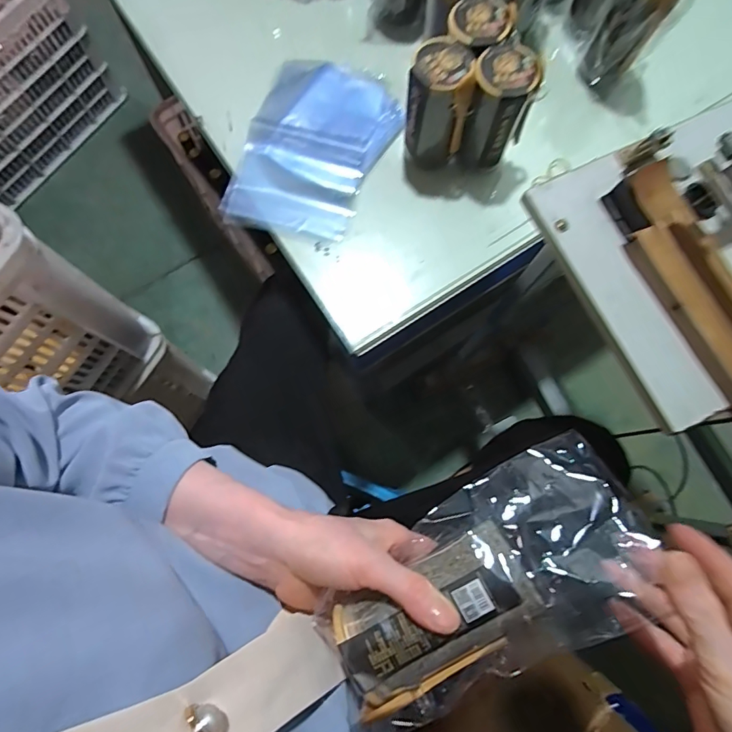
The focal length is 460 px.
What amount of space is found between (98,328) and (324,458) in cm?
43.2

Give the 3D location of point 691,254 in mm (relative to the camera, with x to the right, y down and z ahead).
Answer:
(273, -93, 384)

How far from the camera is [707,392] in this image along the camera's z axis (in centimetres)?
38.4

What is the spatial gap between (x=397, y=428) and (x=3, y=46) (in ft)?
4.03

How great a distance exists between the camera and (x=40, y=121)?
3.774 ft

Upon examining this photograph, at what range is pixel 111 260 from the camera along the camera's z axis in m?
1.17

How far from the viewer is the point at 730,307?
373mm

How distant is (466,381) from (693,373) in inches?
28.63

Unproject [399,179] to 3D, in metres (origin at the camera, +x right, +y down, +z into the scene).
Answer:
(0.044, -0.243, 0.600)

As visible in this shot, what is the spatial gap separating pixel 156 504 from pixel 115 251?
1061 millimetres

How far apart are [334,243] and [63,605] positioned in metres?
0.47

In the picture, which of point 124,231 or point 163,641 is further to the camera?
point 124,231

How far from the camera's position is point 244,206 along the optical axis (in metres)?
0.58

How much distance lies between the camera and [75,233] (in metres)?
1.18

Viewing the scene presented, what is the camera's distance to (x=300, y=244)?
0.58 metres

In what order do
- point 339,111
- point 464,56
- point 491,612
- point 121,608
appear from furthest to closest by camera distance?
point 339,111 > point 464,56 > point 491,612 > point 121,608

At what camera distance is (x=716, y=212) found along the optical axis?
415 mm

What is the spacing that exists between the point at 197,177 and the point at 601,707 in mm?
1217

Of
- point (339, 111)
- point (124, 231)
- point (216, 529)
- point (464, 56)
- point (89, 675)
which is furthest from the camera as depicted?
point (124, 231)

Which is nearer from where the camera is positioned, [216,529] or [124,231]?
[216,529]

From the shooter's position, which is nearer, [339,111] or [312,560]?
[312,560]

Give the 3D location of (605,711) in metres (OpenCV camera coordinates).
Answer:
(0.327, 0.471, 0.626)

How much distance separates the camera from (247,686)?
255 mm
